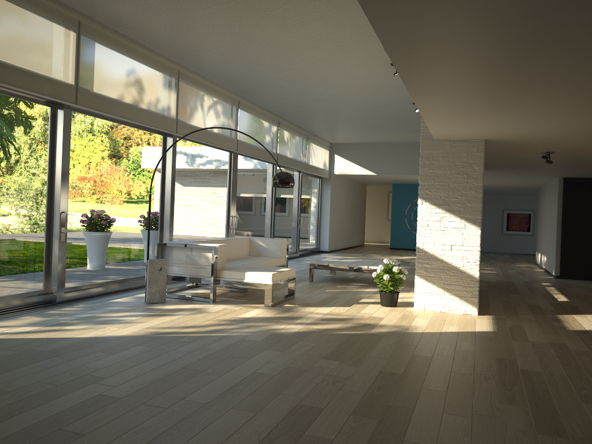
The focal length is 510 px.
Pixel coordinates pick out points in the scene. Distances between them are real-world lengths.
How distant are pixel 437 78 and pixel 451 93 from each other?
45 cm

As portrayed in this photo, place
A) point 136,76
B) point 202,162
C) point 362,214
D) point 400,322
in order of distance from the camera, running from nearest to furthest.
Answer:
point 400,322 → point 136,76 → point 202,162 → point 362,214

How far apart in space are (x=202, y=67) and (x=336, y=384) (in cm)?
533

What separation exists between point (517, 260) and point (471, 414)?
500 inches

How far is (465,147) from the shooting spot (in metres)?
5.73

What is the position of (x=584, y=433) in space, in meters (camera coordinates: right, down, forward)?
(1.44, 1.09, 2.57)

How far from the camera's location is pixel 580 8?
2158 mm

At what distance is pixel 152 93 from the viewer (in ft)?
21.5

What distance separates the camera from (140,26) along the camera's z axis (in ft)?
18.6

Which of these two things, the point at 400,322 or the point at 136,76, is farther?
the point at 136,76

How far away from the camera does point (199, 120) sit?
25.2 ft

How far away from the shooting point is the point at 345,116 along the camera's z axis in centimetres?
1032

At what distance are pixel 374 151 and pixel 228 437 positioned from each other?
1207 cm

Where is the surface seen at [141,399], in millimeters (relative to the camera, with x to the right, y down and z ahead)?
(-841, 1002, 2786)

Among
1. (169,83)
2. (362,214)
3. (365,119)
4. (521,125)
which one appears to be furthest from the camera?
(362,214)

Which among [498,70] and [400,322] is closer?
[498,70]

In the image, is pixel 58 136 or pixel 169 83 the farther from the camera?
pixel 169 83

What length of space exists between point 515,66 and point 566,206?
795 centimetres

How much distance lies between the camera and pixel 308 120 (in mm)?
10914

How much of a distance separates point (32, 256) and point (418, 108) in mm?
4025

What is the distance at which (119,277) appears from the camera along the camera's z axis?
633 centimetres

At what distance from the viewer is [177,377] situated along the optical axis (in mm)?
3174

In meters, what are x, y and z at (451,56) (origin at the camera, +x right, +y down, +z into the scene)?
(0.87, -0.89, 2.87)
